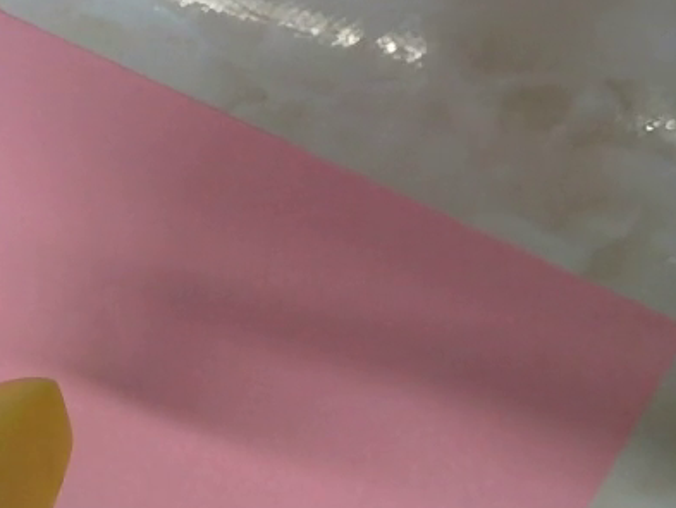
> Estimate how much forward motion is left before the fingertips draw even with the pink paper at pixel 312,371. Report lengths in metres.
0.009
